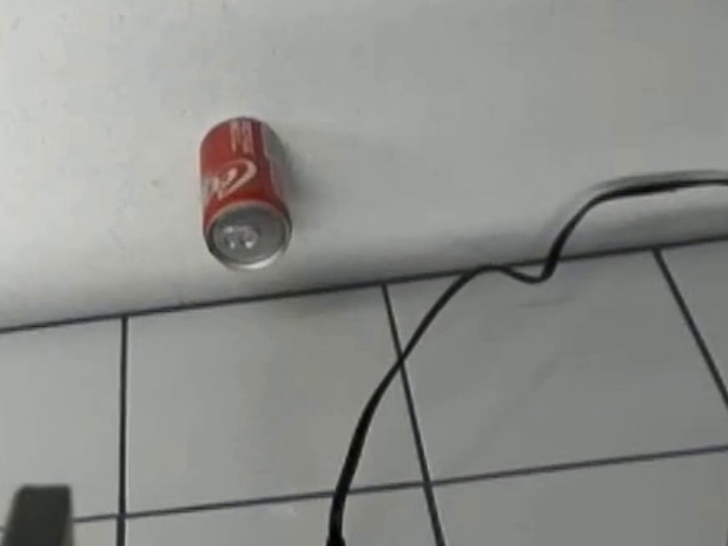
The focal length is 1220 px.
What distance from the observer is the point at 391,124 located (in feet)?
2.860

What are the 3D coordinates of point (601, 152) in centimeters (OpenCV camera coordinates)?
(16.4, -8.3, 91.2)

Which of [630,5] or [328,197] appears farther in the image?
[328,197]

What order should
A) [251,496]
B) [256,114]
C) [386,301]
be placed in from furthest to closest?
1. [386,301]
2. [256,114]
3. [251,496]

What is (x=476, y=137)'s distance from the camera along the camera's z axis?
888 mm

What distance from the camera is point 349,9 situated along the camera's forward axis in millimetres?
812

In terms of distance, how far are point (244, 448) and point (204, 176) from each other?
187mm

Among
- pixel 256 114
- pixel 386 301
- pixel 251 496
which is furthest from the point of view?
pixel 386 301

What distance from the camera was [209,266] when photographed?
3.043 feet

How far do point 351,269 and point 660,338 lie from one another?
8.91 inches

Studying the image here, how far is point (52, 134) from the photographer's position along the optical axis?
0.834 meters

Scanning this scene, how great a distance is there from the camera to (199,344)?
910 millimetres

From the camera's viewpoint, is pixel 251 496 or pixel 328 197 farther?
pixel 328 197

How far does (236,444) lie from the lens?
0.830 meters

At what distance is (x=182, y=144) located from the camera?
85.6 centimetres

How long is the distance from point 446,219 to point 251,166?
190mm

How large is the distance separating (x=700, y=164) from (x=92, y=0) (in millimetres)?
447

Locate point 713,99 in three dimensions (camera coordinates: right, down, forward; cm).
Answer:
(23.3, -11.6, 89.8)

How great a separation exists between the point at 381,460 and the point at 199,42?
30.1cm

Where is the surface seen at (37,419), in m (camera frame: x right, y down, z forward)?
(-0.236, 0.105, 0.854)

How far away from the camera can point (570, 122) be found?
2.925 ft

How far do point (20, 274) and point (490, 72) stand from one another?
37.0 centimetres

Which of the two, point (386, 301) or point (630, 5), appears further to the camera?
point (386, 301)
